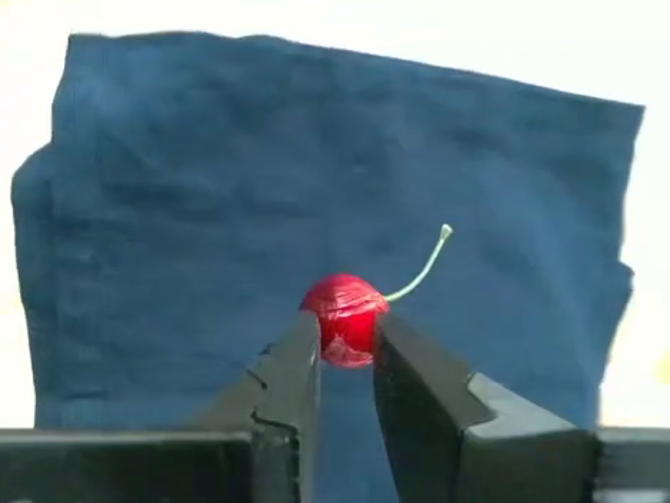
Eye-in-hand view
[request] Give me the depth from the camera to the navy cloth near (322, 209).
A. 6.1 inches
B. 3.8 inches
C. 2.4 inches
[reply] A.
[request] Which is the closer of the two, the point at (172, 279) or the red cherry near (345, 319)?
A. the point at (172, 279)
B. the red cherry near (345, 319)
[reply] B.
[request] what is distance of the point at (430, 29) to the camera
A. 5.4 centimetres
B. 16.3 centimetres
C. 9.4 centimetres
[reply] B.
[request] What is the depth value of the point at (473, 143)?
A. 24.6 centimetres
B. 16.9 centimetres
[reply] B.
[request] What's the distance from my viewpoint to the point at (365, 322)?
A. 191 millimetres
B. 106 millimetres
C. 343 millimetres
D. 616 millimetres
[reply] B.
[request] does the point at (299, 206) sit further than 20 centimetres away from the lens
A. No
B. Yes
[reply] A.
